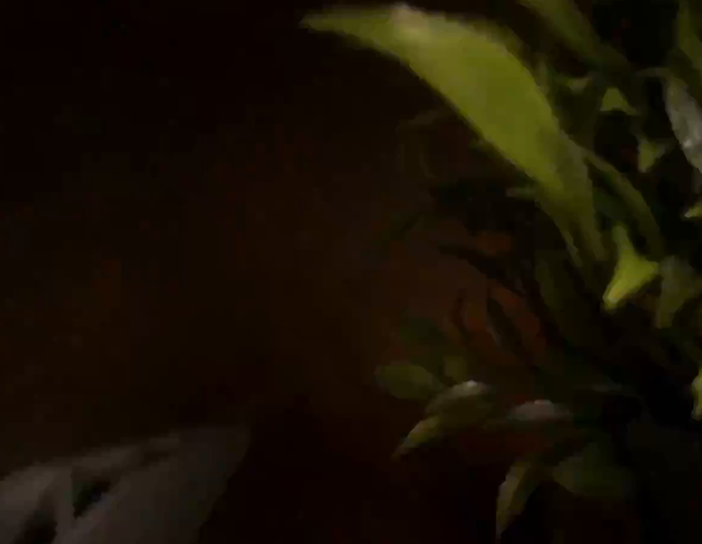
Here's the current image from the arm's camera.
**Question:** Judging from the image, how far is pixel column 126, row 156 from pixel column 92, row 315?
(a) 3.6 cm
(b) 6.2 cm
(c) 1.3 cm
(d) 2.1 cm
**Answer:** b

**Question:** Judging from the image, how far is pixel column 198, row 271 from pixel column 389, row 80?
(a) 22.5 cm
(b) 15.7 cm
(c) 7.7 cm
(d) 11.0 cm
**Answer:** d

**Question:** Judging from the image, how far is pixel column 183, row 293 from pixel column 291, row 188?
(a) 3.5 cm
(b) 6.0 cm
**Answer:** b

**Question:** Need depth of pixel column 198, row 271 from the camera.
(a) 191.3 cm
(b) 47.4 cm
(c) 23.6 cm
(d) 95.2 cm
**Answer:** c

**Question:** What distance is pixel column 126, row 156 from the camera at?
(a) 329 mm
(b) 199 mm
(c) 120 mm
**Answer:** b

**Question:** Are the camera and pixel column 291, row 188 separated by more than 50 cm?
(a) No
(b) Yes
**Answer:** a

